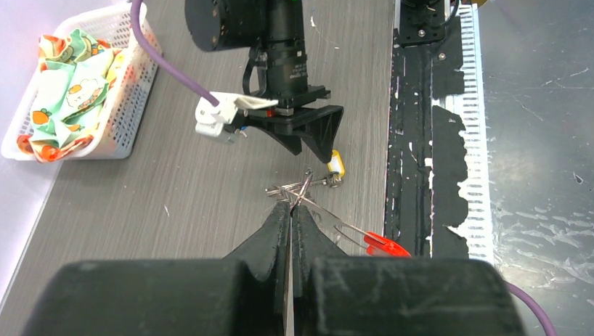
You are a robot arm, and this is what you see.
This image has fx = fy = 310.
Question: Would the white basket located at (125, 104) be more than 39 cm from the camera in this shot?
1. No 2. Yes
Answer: 2

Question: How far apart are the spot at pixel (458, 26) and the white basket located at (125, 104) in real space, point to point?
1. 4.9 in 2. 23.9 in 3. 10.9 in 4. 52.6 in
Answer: 2

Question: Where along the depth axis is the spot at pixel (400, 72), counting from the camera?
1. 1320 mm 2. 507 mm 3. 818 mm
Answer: 2

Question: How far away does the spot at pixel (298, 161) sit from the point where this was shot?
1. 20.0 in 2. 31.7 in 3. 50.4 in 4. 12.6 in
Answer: 1

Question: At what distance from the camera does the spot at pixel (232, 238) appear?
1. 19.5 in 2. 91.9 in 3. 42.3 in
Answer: 1

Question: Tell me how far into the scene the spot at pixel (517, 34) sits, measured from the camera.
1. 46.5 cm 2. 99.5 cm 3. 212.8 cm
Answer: 1

